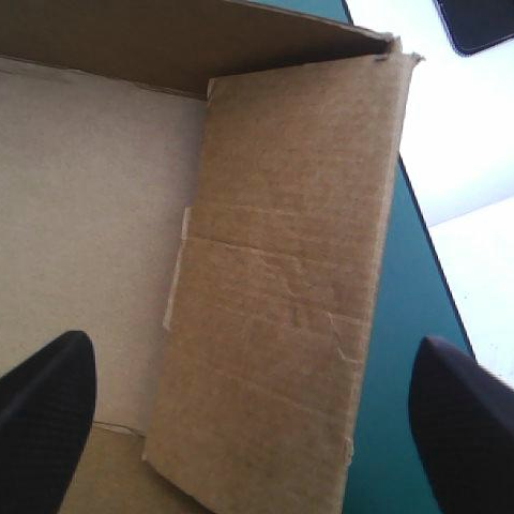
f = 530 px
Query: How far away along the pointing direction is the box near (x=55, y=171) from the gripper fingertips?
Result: About 16.7 cm
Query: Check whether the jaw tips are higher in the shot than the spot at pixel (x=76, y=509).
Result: Yes
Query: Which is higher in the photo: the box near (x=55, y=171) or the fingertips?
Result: The box near (x=55, y=171)
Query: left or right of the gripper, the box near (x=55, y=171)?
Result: Left
